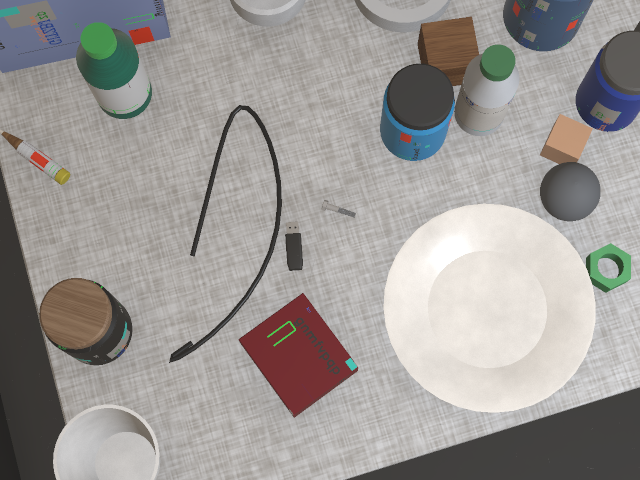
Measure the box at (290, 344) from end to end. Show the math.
Physical size ≈ 8.8 cm
Edges: (270, 316), (326, 393)
Size in the image = √((326 − 270)² + (393 − 316)²) = 95 px
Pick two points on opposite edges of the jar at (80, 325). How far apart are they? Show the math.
Physical size ≈ 6.5 cm
Edges: (59, 347), (111, 295)
Size in the image = √((111 − 59)² + (347 − 295)²) = 74 px
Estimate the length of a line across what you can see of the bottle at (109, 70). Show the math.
Physical size ≈ 5.3 cm
Edges: (87, 82), (139, 56)
Size in the image = √((139 − 87)² + (82 − 56)²) = 58 px
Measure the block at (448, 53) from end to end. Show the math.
Physical size ≈ 6.6 cm
Edges: (444, 20), (453, 85)
Size in the image = √((453 − 444)² + (85 − 20)²) = 66 px
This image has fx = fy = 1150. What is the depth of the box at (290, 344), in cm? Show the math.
Depth = focal length × physical size ÷ size in the image = 1150 × 8.8 ÷ 95 = 106.5 cm
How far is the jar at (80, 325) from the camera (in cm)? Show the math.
Depth = focal length × physical size ÷ size in the image = 1150 × 6.5 ÷ 74 = 101.0 cm
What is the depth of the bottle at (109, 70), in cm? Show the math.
Depth = focal length × physical size ÷ size in the image = 1150 × 5.3 ÷ 58 = 105.1 cm
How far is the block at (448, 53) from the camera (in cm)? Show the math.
Depth = focal length × physical size ÷ size in the image = 1150 × 6.6 ÷ 66 = 115.0 cm
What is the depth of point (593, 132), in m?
1.14
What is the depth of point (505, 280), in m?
1.10
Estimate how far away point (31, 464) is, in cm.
173.4
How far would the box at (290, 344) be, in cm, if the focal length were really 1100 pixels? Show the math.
Depth = focal length × physical size ÷ size in the image = 1100 × 8.8 ÷ 95 = 101.9 cm
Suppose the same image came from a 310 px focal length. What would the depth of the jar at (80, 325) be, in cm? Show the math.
Depth = focal length × physical size ÷ size in the image = 310 × 6.5 ÷ 74 = 27.2 cm
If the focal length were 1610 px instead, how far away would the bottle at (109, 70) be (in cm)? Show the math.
Depth = focal length × physical size ÷ size in the image = 1610 × 5.3 ÷ 58 = 147.1 cm
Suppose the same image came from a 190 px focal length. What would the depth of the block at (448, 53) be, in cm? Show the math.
Depth = focal length × physical size ÷ size in the image = 190 × 6.6 ÷ 66 = 19.0 cm
